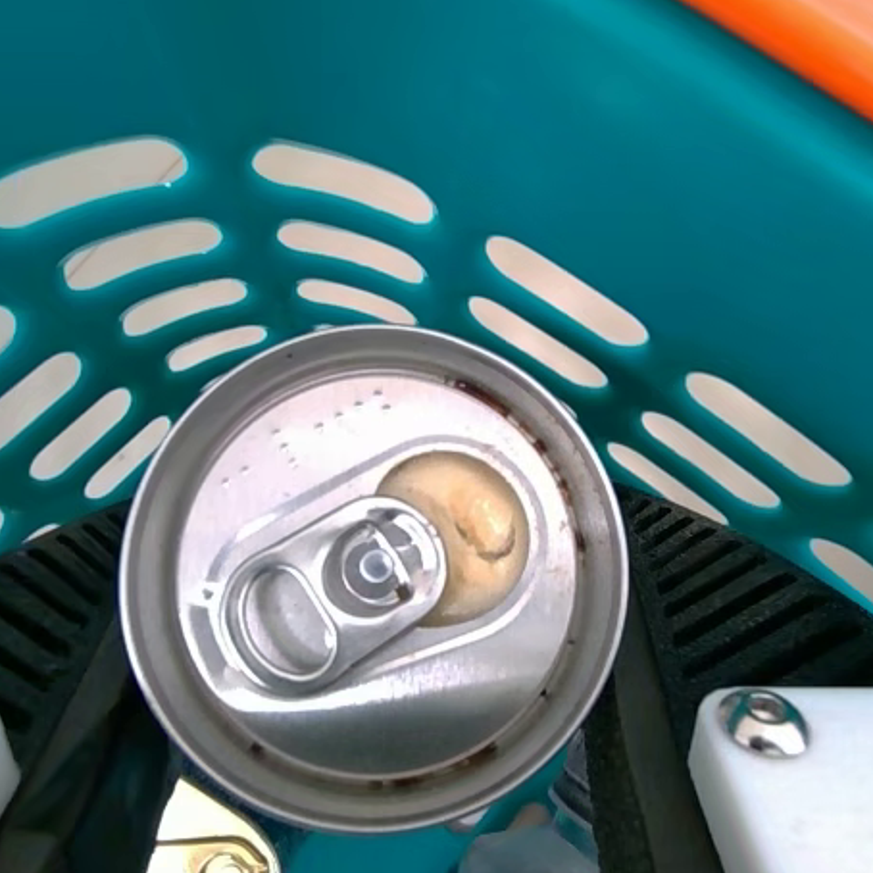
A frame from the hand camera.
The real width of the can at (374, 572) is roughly 59 millimetres.
